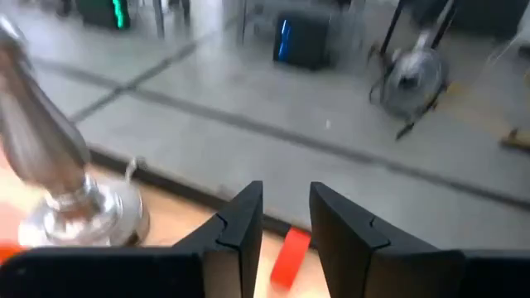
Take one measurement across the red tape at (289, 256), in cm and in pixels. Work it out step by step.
True size ≈ 2.6 cm
Opposite edges: (279, 254), (301, 263)
Size in pixels = √((301 - 279)² + (263 - 254)²) = 24 px
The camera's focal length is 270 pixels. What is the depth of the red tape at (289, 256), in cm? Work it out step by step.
Depth = focal length · true size / size in pixels = 270 · 2.6 / 24 = 29.2 cm
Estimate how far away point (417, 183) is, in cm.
162.6
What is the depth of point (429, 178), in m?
1.665
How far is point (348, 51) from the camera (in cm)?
305.4
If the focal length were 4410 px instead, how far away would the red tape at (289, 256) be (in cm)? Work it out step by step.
Depth = focal length · true size / size in pixels = 4410 · 2.6 / 24 = 477.8 cm
